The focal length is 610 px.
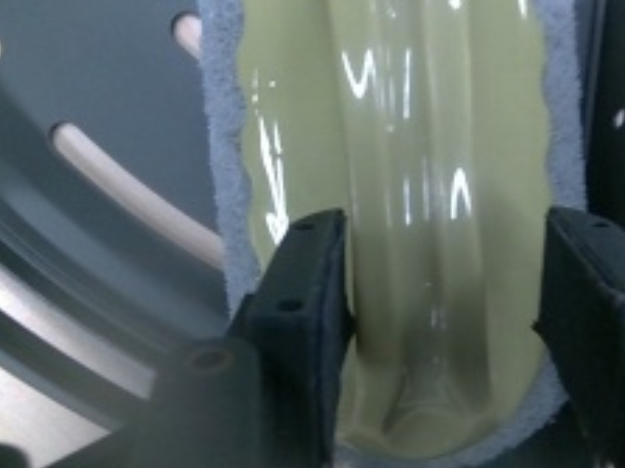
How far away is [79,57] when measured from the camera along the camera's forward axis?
155 mm

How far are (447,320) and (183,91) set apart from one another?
3.65 inches

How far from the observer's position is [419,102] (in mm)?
92

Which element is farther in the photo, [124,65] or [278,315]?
[124,65]

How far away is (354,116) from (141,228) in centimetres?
8.4

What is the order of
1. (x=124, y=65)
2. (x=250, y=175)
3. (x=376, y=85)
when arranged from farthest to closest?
(x=124, y=65)
(x=250, y=175)
(x=376, y=85)

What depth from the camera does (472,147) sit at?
0.093 m

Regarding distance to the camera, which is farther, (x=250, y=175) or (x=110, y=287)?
(x=110, y=287)

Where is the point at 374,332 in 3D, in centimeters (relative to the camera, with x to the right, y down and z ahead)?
(1.0, 1.6, 9.8)

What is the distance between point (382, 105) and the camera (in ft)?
0.305

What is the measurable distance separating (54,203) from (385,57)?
10.3 cm

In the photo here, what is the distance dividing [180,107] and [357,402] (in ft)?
0.291

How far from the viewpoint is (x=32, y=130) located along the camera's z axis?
0.521 feet

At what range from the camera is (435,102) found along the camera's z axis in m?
0.092

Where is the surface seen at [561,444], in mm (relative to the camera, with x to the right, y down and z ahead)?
(51, 43, 120)

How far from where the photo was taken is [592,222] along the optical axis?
89 millimetres

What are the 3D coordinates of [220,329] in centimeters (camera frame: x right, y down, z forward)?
(-2.3, 2.5, 16.3)

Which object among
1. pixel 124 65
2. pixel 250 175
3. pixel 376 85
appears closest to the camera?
pixel 376 85

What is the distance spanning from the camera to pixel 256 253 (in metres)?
0.126

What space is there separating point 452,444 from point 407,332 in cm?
2.3

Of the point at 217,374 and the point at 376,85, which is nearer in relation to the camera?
the point at 217,374

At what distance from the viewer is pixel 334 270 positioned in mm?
88
